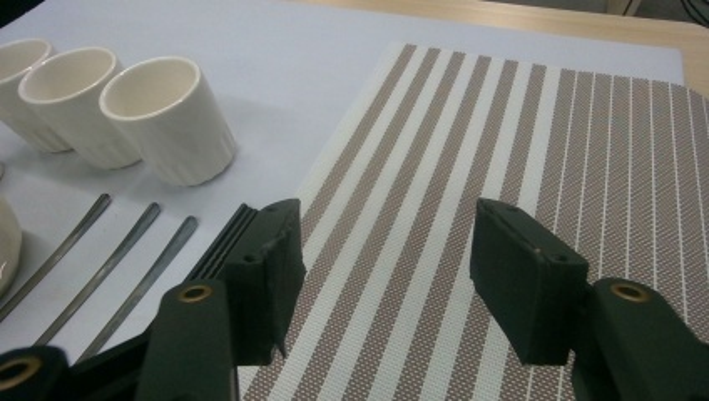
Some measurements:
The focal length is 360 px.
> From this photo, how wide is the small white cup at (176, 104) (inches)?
2.3 in
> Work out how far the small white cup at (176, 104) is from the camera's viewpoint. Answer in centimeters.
21.0 cm
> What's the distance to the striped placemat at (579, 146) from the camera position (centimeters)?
25.0 cm
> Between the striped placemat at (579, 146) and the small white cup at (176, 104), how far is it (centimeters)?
26.3 cm
